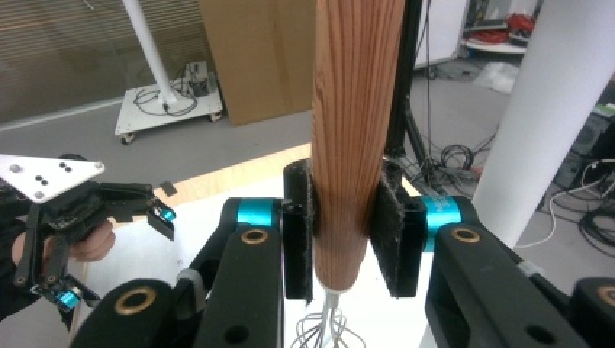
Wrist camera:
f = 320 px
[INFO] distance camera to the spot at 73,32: 2046 mm.
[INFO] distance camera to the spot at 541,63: 74 mm.
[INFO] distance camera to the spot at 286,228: 78 mm.
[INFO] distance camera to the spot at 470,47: 2381 mm.
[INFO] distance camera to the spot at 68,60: 2126 mm.
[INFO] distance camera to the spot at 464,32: 2389 mm.
